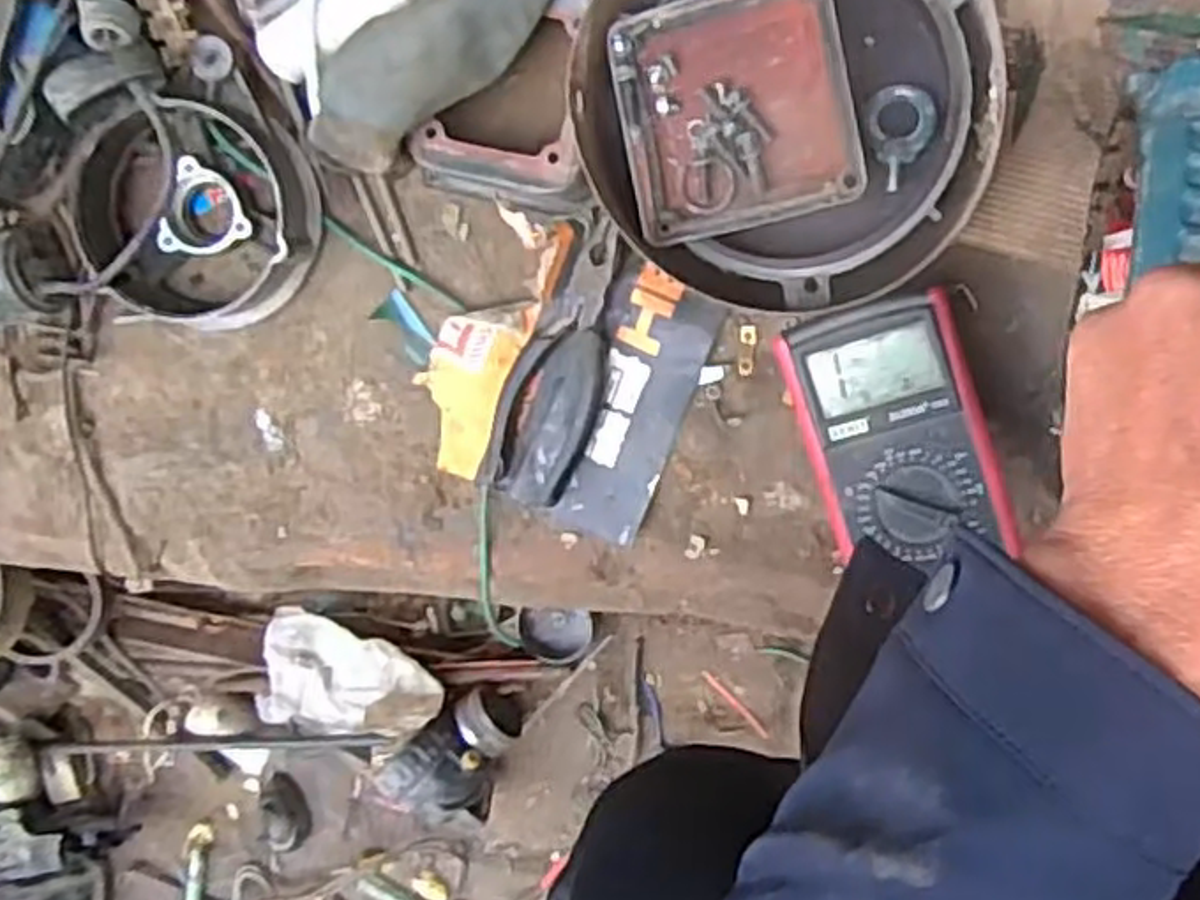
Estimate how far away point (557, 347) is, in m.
0.569
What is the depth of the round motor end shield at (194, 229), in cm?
59.6
